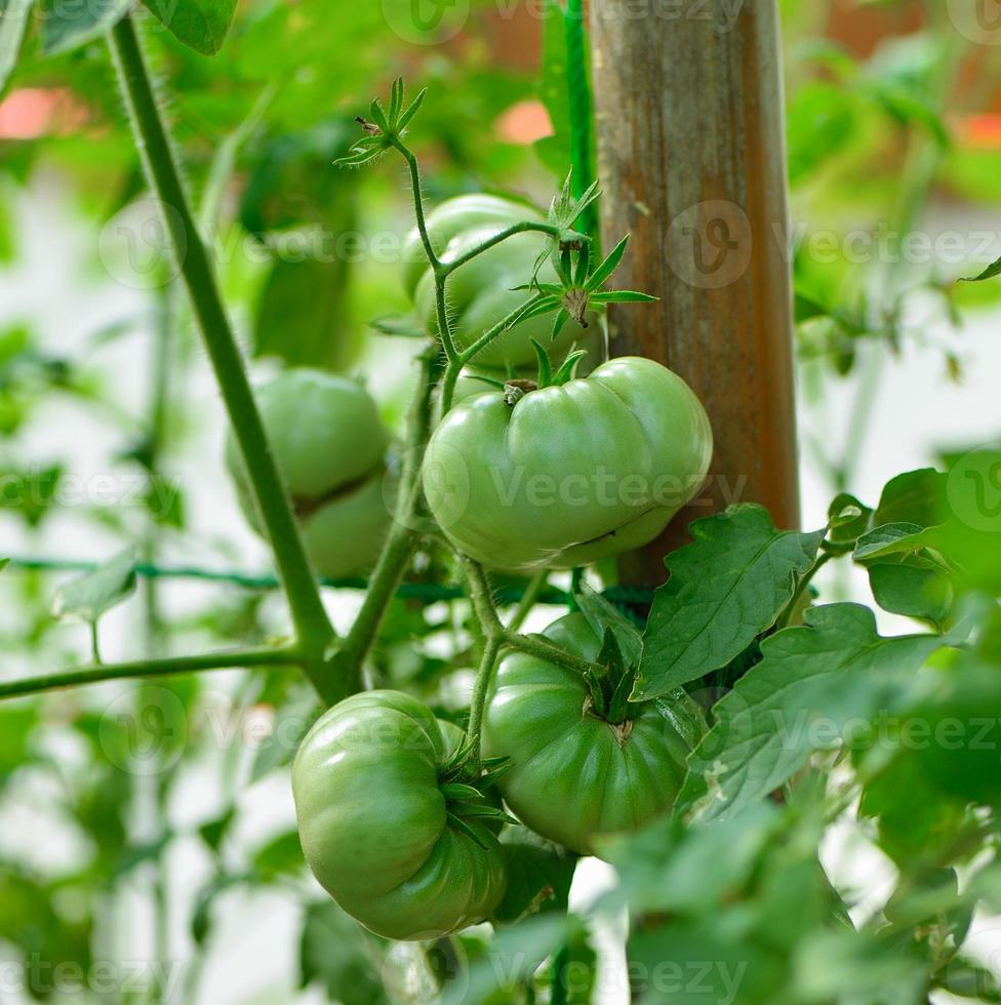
- Need the closer of pixel x=772, y=308 and the green leaf at x=798, y=705 to the camera.
= green leaf at x=798, y=705
- Give the depth of the green tomato at x=569, y=468 relative to the camera. Answer in inches. Number only.
= 19.9
- What is the depth value of pixel x=705, y=605, in inches? Number only.
= 20.4
- How far apart, point to point, are the green tomato at x=569, y=468 and the green leaf at x=798, y=705, in inches? Number only.
= 3.8
- Not the pixel distance, the real one: how far is pixel x=467, y=860 from pixel x=772, y=308, in inches? Number only.
= 8.2
- Find the real distance, not the image one, between pixel x=345, y=573 and pixel x=705, y=605. Answer in inches. Number only.
= 9.2
